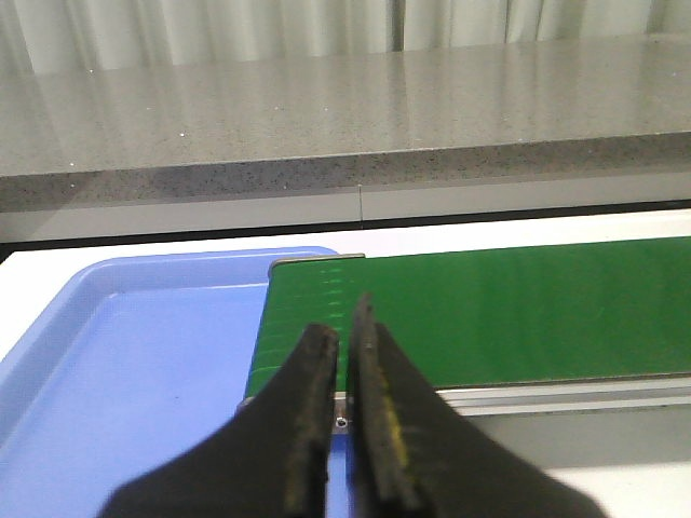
Of pixel x=93, y=287 and pixel x=572, y=205, the one with the larger depth is pixel x=572, y=205.
Measured from the camera, the closer of pixel x=416, y=305 and pixel x=586, y=385 is pixel x=586, y=385.
Of pixel x=327, y=46 and pixel x=663, y=258, the one with the larger depth is pixel x=327, y=46.
The real-world distance between pixel x=416, y=305 and pixel x=586, y=385 is approximately 4.7 in.
Seen from the camera, pixel x=485, y=160 lies at a depth of 22.9 in.
Taking depth into account, pixel x=485, y=160 and pixel x=327, y=46 are 23.4 in apart.
